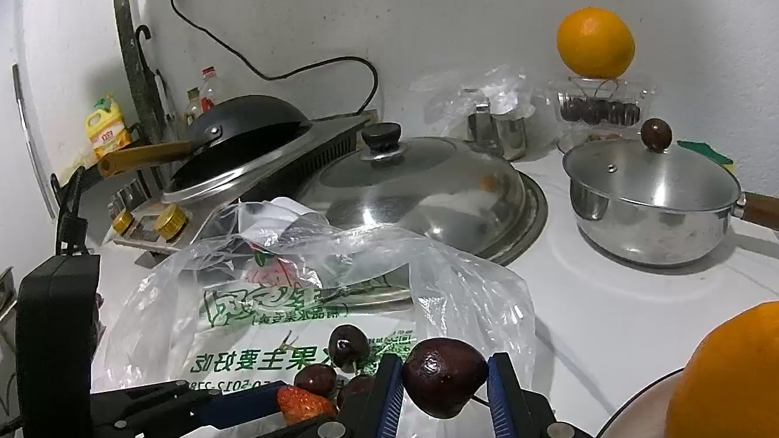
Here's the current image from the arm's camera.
To end up at the orange at (594, 41), should the dark cherry be nudged left or right?
a: left b: right
b: right
Identify the direction, left or right, in which the black wok must move to be horizontally centred in the picture.
a: right b: left
a: right
Horizontal direction for moving the large domed lid to the orange at (594, 41)? (left/right)
a: right b: left
a: right
If the gripper fingers can only open to 0.01 m, is the dark cherry too wide to fit between them?
a: Yes b: No
a: Yes
Say whether the dark cherry appears up or down from the large domed lid in the image.
a: down b: up
a: down
Relative to where the orange at (594, 41) is in the frame, is the black wok up or down?
a: down b: up
a: down
Thinking about the black wok, would the large domed lid need to go farther away from the camera or closer to the camera to end up in the same spot?
a: closer b: farther
b: farther
